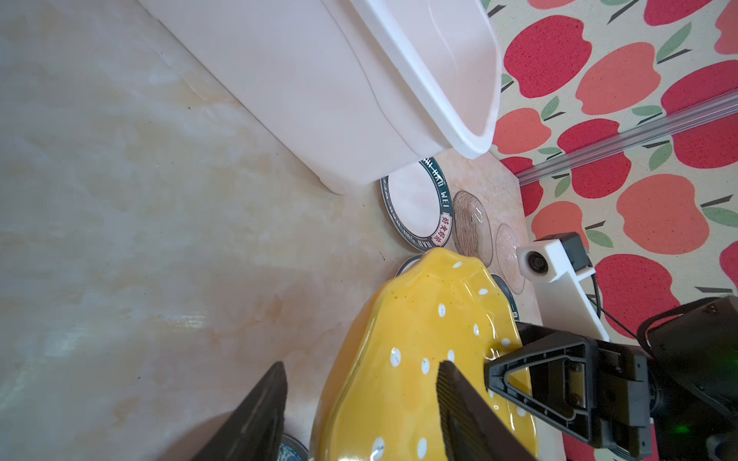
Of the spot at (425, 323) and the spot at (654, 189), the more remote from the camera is the spot at (654, 189).
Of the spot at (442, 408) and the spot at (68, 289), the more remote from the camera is the spot at (68, 289).
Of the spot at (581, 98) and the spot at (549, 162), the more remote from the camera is the spot at (549, 162).
